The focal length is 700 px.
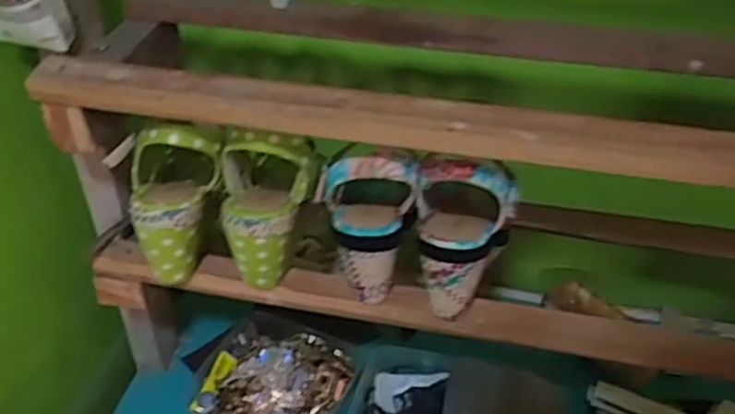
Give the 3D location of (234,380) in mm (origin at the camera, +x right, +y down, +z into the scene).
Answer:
(-148, 192, 776)

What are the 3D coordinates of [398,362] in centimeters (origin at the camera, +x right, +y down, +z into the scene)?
(3.7, 18.5, 83.1)

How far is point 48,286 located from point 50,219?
0.246ft

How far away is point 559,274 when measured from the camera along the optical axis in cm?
98.4

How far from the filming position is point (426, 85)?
85.5 cm

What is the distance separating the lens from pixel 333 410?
0.761 meters

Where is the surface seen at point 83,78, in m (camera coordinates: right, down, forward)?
(-0.223, -0.101, 0.550)

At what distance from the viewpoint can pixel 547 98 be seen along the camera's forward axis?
0.826 m

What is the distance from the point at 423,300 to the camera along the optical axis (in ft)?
2.050

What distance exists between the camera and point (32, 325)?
0.740 meters

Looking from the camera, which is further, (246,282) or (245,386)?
(245,386)

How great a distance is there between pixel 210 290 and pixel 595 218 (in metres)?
0.401

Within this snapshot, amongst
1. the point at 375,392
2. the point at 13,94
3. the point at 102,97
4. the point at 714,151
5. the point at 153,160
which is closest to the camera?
the point at 714,151

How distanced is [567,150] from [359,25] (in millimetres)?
244

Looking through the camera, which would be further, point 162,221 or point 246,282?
point 246,282

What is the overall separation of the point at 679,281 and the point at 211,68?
0.685m

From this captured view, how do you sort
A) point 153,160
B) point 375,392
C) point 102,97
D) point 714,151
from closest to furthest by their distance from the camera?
point 714,151
point 102,97
point 153,160
point 375,392

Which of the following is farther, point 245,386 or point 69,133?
point 245,386

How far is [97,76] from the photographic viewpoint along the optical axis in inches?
21.75

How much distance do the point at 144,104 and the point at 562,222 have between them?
1.440 ft

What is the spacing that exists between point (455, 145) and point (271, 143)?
0.161 metres

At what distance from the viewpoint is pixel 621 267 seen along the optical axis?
95.4 cm

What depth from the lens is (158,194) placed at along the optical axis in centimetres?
59.8
